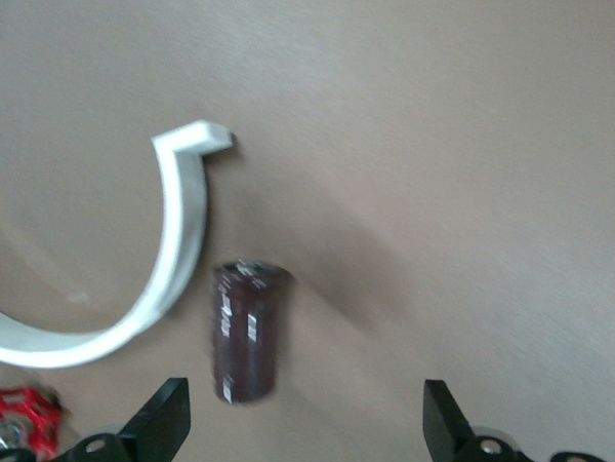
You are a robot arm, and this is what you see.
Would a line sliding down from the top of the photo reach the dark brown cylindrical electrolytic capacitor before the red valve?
Yes.
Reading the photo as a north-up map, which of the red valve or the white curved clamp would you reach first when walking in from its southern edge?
The red valve.
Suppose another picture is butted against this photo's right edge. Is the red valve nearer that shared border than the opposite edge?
No.
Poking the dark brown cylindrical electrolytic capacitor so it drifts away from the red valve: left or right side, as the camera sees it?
Left.
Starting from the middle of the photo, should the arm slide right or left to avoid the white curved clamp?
Right.
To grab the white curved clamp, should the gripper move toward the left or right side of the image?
Left.
